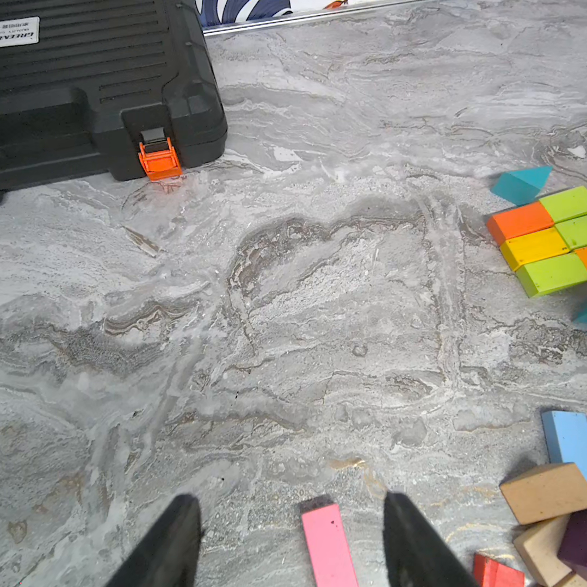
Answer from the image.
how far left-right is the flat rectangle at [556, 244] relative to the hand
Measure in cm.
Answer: 26.9 cm to the right.
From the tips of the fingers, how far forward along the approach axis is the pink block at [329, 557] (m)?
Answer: Approximately 0.096 m.
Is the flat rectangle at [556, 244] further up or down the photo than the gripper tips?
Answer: Up.
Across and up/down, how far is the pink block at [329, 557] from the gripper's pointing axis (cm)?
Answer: 2.6 cm to the right / 18.0 cm down.
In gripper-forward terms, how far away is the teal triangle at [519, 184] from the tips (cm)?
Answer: Approximately 34.5 cm.
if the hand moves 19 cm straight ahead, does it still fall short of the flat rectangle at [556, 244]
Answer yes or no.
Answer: Yes.
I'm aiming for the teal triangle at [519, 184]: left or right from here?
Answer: Right.
